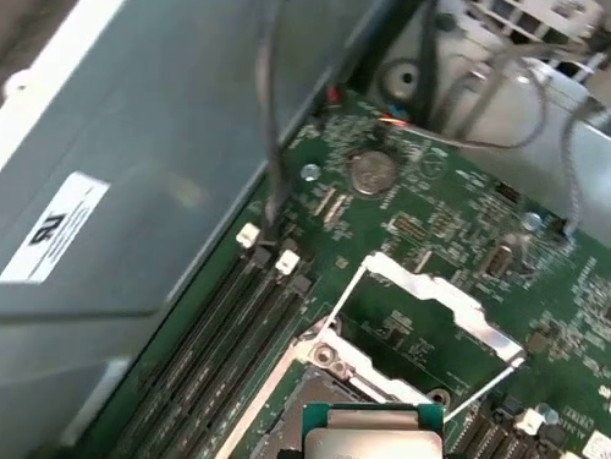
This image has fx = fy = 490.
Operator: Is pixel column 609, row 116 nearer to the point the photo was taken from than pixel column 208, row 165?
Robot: no
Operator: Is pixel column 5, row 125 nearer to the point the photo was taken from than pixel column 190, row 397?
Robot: yes
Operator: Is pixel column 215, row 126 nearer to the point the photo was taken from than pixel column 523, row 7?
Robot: yes
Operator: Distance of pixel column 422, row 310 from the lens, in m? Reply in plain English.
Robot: I'd estimate 0.210 m.
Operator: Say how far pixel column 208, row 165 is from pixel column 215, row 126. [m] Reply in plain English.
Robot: They're about 0.017 m apart.
